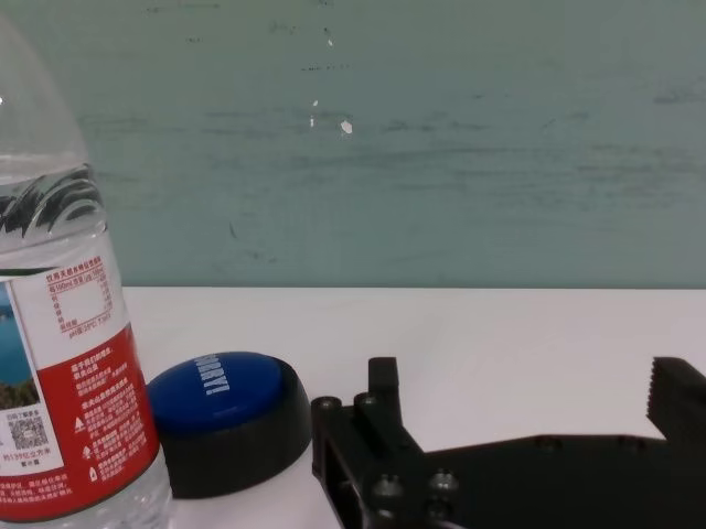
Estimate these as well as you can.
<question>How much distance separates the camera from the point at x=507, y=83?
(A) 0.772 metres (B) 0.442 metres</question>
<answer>(B)</answer>
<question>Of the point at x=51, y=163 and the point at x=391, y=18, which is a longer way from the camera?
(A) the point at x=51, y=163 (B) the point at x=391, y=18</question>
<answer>(B)</answer>
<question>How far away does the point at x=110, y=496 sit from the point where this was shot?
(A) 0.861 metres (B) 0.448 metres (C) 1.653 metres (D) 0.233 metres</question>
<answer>(D)</answer>
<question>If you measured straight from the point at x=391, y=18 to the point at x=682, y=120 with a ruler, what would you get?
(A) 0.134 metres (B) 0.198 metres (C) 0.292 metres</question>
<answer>(B)</answer>
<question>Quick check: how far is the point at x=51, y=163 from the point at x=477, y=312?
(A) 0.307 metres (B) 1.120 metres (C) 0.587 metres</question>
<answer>(A)</answer>
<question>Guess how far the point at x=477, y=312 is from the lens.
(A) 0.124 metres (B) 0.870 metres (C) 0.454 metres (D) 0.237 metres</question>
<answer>(C)</answer>
